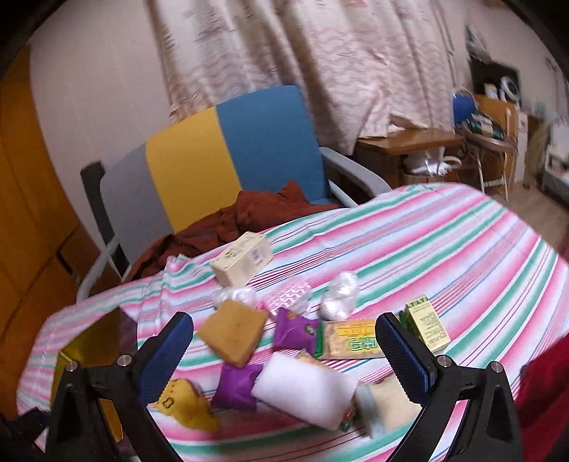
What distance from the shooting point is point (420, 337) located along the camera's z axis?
0.195 m

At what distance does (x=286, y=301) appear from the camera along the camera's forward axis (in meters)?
0.294

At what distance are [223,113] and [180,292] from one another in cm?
78.7

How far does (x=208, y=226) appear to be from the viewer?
850mm

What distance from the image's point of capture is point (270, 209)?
0.495 meters

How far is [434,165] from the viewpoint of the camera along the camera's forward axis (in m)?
0.750

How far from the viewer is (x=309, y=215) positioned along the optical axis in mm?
464

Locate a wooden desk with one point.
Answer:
(409, 142)

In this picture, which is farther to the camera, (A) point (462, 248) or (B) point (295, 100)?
(B) point (295, 100)

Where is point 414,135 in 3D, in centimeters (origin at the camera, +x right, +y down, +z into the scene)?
(61.6, -52.9, 79.1)

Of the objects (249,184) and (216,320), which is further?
(249,184)

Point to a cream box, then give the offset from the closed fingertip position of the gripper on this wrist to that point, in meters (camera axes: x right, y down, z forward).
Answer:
(242, 259), offset (-0.068, -0.018, 0.226)

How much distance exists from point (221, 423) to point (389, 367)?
0.685ft

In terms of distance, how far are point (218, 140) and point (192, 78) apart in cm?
43.8

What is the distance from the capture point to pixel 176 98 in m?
0.848

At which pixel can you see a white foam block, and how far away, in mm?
[302,391], 181 mm

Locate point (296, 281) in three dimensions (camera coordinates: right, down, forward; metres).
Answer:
(0.018, 0.048, 0.313)

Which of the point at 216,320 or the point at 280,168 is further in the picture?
the point at 280,168

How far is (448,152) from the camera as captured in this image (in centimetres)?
80.9

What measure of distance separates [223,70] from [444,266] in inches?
46.83
